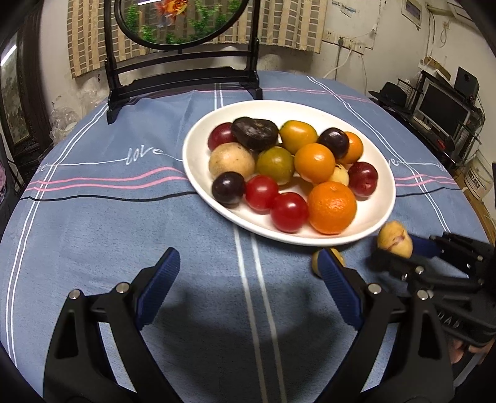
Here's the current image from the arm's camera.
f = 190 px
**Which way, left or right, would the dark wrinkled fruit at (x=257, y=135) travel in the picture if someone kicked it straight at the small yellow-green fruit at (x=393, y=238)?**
right

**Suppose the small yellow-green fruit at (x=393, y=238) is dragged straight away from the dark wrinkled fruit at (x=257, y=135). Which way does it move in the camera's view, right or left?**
right

